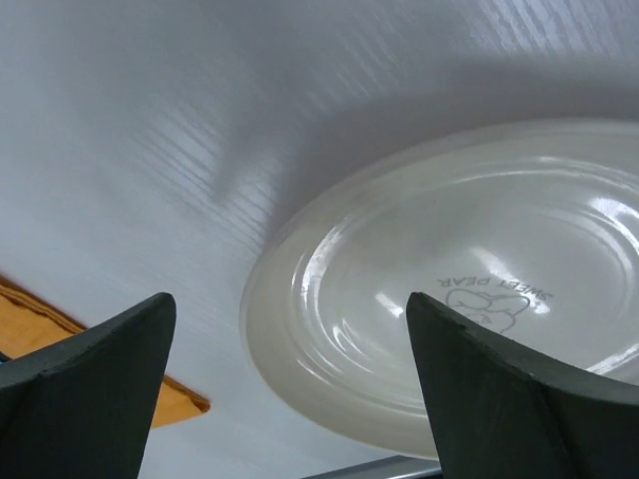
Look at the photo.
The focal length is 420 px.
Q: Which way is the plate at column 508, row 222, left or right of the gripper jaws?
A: I'd say right.
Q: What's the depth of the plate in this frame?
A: Roughly 0.146 m.
